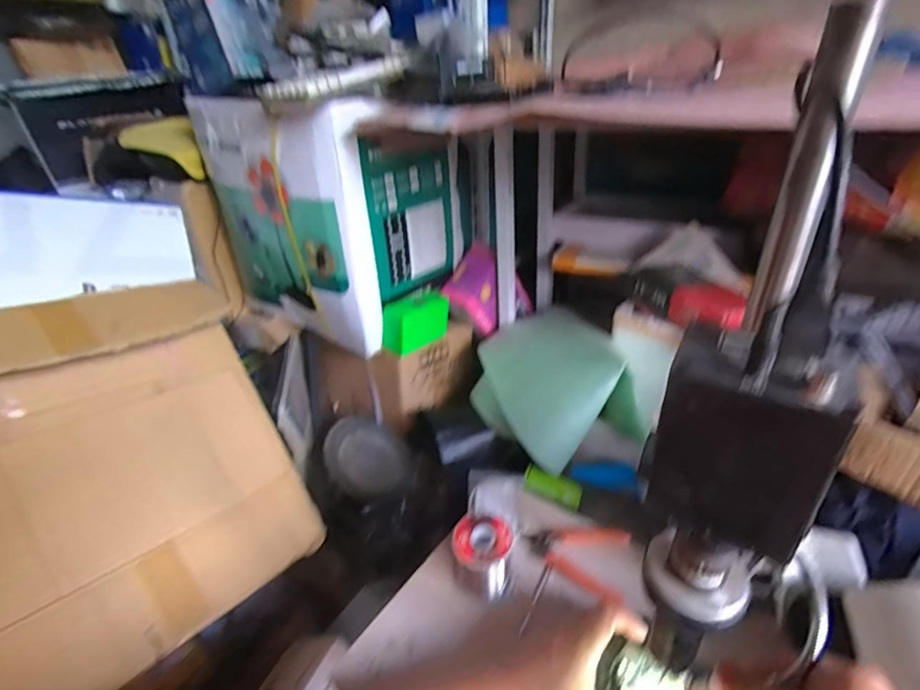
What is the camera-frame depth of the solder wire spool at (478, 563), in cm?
49.4
